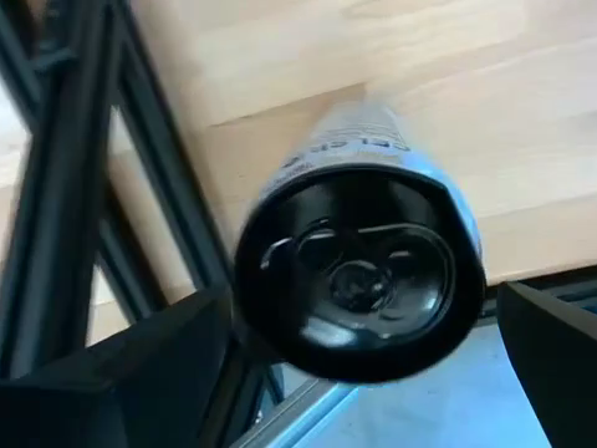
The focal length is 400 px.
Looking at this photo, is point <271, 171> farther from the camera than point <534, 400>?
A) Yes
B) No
A
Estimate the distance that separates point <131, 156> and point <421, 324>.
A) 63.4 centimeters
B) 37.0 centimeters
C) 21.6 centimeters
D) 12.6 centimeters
C
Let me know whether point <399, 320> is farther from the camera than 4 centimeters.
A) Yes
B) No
A
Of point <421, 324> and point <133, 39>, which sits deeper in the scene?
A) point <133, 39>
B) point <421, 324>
A
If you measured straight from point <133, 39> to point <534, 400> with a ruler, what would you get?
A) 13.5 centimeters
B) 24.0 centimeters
B
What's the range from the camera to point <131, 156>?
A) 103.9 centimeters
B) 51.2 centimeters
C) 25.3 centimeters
C
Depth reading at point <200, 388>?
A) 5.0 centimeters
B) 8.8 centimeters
B
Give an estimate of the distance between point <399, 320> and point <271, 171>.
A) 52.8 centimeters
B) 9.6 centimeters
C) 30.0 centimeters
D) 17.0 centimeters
D
